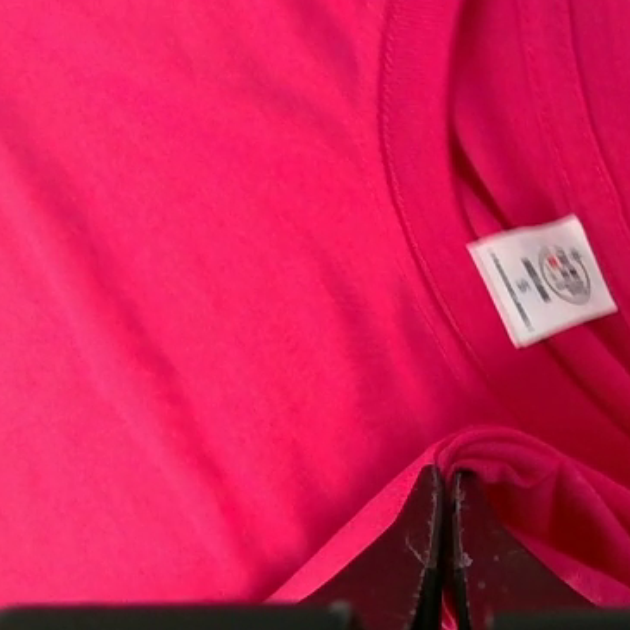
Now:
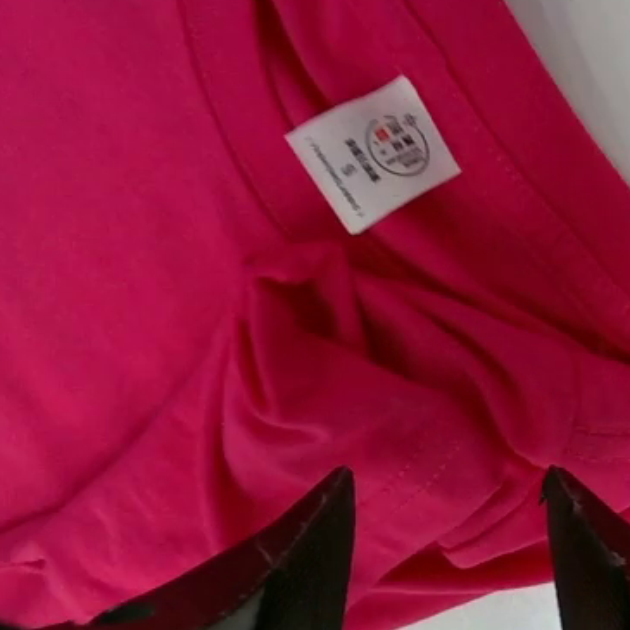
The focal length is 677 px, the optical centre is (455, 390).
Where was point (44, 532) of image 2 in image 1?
out of view
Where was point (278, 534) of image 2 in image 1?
on the gripper
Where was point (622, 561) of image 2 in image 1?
on the gripper
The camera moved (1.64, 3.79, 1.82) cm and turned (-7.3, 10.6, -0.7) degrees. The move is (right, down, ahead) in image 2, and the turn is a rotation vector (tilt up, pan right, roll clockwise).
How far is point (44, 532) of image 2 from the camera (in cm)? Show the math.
Same point in image 1: out of view, so can't triangulate
Depth ≈ 22.3 cm
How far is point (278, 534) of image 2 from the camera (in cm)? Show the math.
Same point in image 1: it moves with the camera, so can't triangulate
Depth ≈ 10.6 cm
